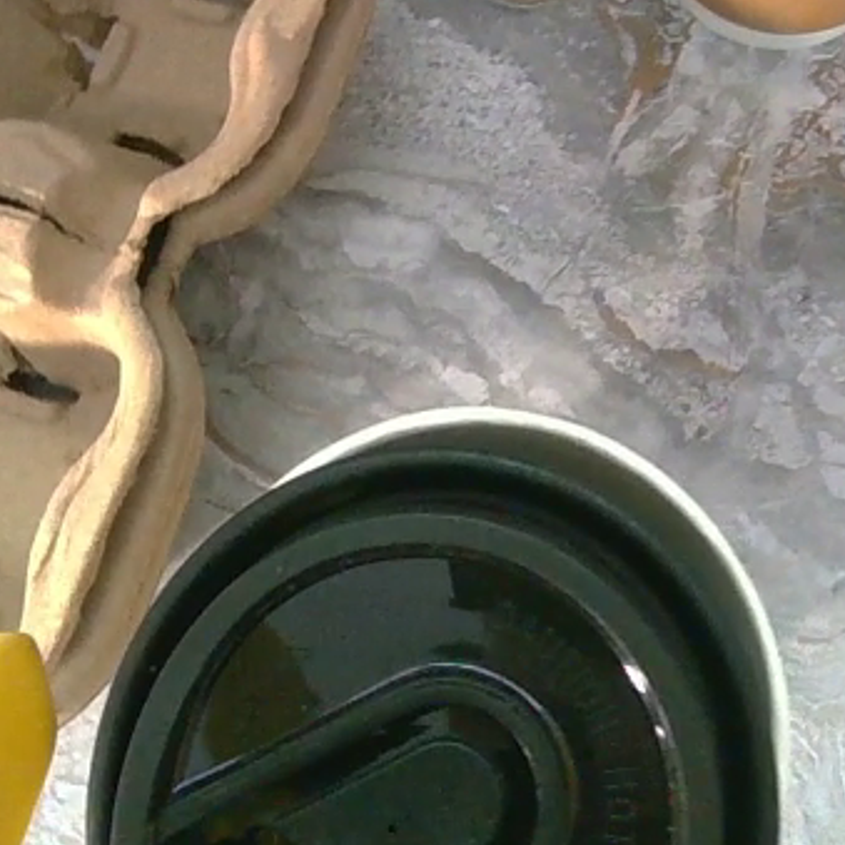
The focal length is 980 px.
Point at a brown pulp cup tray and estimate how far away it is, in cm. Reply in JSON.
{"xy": [88, 83], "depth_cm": 25.5}
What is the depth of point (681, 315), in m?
0.242
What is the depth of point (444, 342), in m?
0.244
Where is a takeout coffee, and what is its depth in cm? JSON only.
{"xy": [437, 709], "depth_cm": 11.5}
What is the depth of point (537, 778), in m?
0.112
